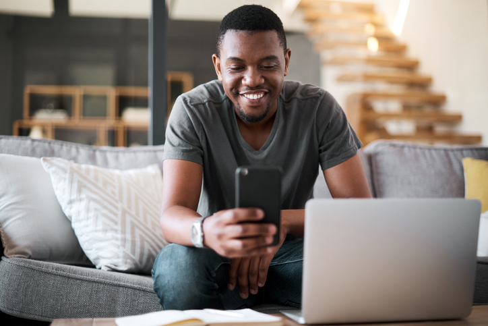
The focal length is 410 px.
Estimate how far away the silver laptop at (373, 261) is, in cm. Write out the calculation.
Opposite edges: (302, 261), (476, 261)
Physical size ≈ 29.0 cm
Size in pixels = 476 − 302 = 174 px
Depth = focal length × physical size / size in pixels = 410 × 29.0 / 174 = 68.3 cm
